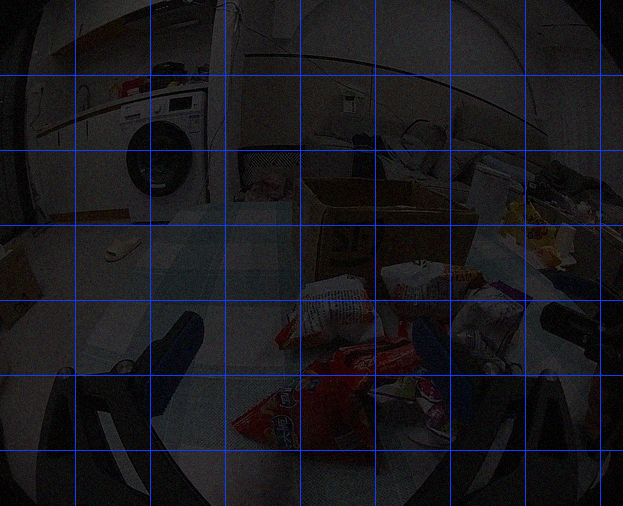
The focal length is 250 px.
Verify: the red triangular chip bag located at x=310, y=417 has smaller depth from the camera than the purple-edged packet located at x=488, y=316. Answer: yes
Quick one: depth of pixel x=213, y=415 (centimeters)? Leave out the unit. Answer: 17.2
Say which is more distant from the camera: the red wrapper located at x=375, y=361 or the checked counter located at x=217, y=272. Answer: checked counter
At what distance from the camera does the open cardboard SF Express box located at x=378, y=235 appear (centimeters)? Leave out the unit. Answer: 27.9
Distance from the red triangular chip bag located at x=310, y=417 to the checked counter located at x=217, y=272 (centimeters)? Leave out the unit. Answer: 28.2
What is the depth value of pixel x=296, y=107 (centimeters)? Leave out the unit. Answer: 195.6
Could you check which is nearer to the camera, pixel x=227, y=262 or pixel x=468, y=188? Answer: pixel x=227, y=262
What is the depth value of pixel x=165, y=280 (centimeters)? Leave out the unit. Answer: 33.0
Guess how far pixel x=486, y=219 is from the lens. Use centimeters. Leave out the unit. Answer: 79.9
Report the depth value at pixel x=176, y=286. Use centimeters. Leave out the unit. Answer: 32.1
